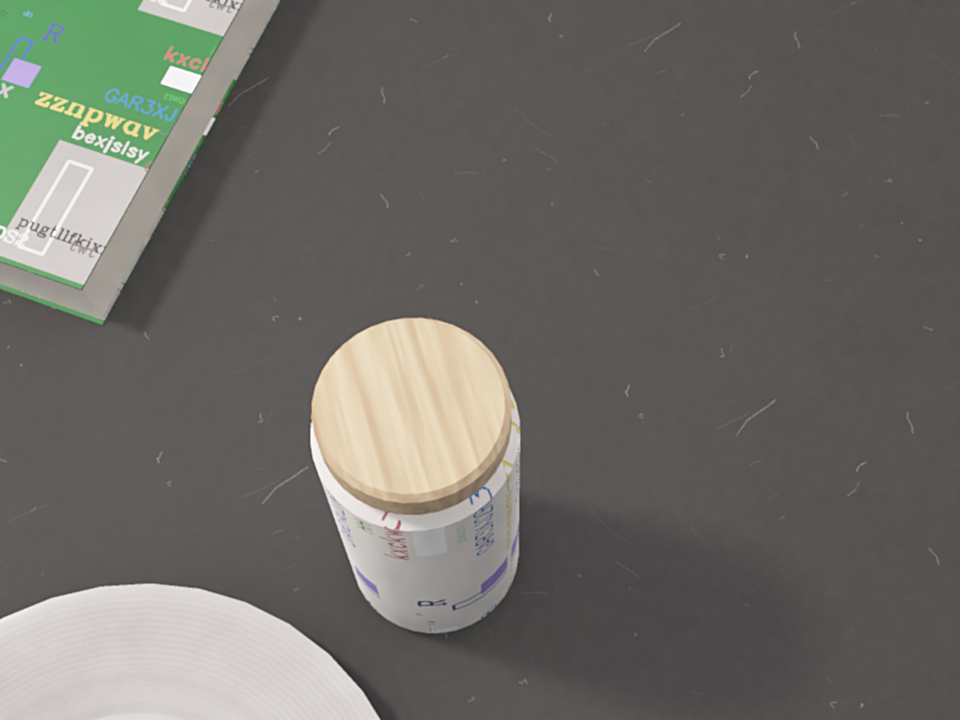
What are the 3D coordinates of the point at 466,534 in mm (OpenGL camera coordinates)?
(-4, -54, -437)

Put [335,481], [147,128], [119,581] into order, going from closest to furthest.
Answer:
[335,481], [119,581], [147,128]

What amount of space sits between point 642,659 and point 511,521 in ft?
0.324

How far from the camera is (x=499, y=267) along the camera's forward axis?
605mm

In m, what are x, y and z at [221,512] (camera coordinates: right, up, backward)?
(-0.102, -0.060, -0.562)

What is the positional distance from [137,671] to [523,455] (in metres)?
0.169

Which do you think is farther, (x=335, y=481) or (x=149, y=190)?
(x=149, y=190)

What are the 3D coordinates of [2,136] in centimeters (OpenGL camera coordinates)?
(-20.1, 9.4, -59.9)

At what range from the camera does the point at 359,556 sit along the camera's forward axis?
0.473 metres

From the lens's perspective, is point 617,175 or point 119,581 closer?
point 119,581

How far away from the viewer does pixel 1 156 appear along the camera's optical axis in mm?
595

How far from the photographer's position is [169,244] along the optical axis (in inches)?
24.14

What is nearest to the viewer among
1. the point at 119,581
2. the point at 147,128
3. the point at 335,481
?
the point at 335,481

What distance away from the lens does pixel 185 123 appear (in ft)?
2.015

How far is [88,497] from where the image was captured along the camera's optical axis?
56.6 cm

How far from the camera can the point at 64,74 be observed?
0.612m

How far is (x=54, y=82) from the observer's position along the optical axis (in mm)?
610

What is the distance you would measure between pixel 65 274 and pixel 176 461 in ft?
0.287

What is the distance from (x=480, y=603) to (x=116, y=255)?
0.215 metres

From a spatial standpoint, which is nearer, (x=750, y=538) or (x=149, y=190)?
(x=750, y=538)

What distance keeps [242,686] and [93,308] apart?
17.2cm

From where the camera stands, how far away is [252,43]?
0.655 metres

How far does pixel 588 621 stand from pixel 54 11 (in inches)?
13.85
